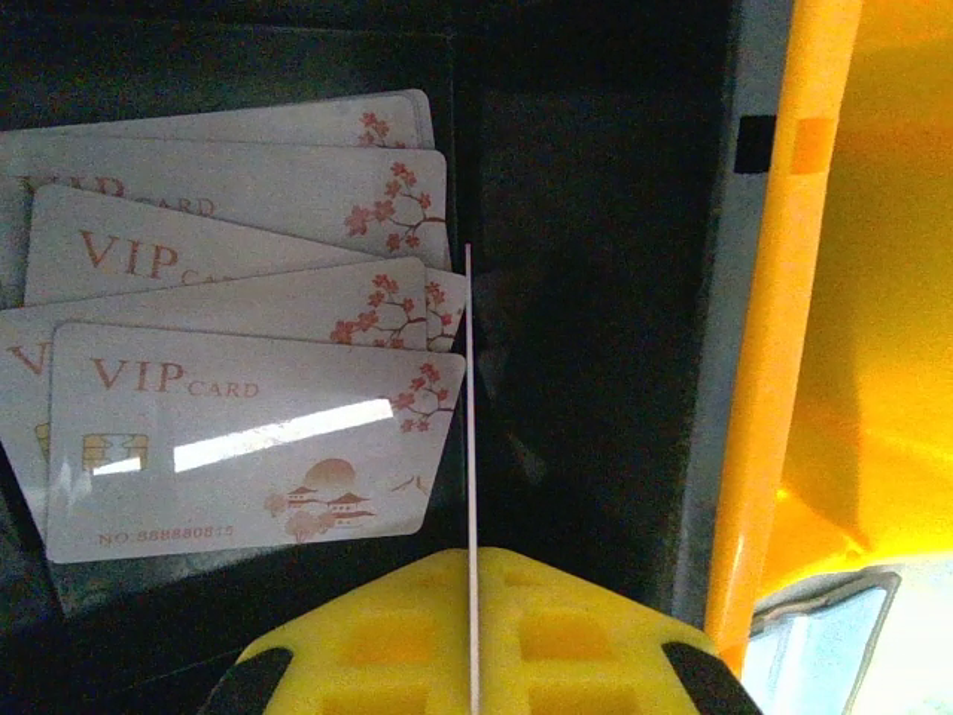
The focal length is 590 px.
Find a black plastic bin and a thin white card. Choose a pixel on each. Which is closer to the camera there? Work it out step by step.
Black plastic bin: pixel (587, 127), depth ≈ 9.4 cm
Thin white card: pixel (197, 443), depth ≈ 12.5 cm
Compare the depths: 9.4 < 12.5
Answer: black plastic bin
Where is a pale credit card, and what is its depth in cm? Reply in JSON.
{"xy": [97, 245], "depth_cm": 10.4}
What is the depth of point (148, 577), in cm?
13.3
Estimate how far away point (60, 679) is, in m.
0.13
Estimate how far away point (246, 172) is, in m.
0.11
